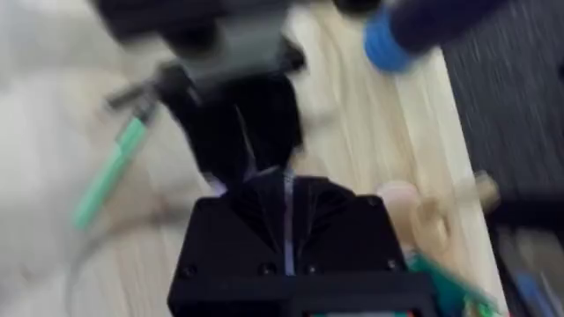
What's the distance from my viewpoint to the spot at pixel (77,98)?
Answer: 318 mm.
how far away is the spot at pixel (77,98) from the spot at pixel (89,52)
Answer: 49 mm.
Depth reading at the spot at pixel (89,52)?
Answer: 324 mm.
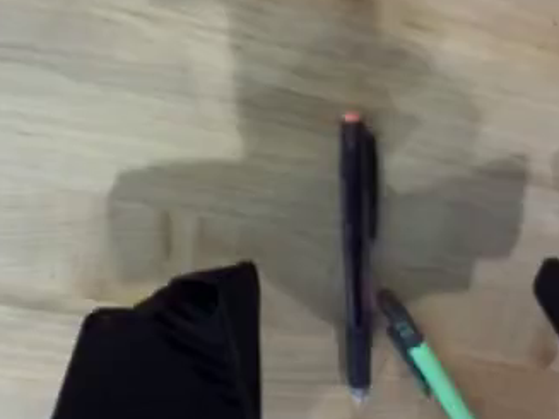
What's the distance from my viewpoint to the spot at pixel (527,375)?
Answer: 327 mm.
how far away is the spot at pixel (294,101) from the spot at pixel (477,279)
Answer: 127 mm.
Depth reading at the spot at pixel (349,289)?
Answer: 285 mm.
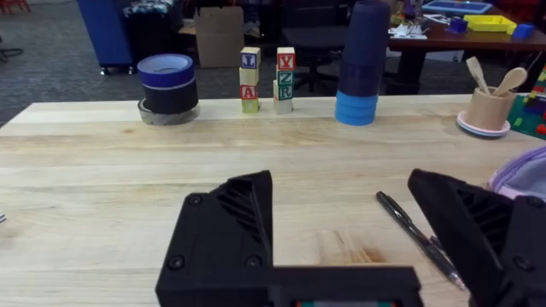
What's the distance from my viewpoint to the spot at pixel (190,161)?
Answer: 485 mm.
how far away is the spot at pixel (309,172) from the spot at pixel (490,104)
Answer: 316 mm.
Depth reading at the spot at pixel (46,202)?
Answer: 418 mm.
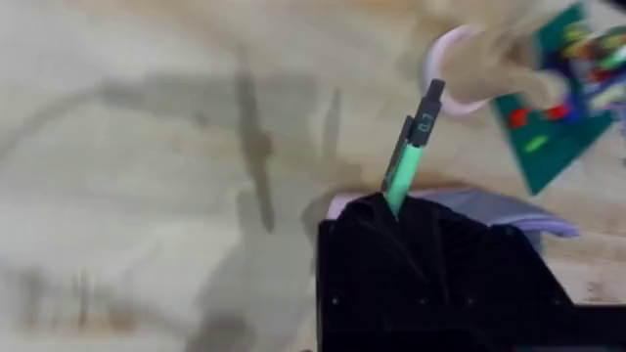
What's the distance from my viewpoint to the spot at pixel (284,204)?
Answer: 315 mm.
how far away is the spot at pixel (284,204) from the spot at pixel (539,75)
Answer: 218 mm.
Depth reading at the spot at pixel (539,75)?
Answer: 253 mm.
